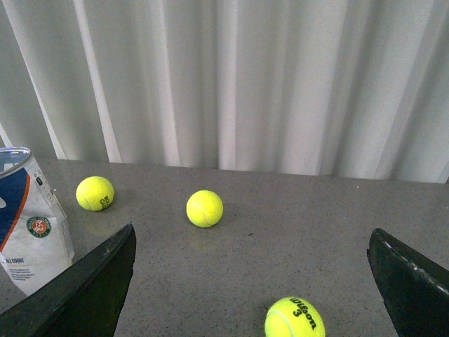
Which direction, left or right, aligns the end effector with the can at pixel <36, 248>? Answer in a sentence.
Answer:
To grasp the can at pixel <36, 248>, the jaws have to slide left.
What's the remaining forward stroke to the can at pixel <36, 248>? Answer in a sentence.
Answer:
Counting only the direction the gripper points, the can at pixel <36, 248> is ahead of the jaw tips by 16.2 cm.
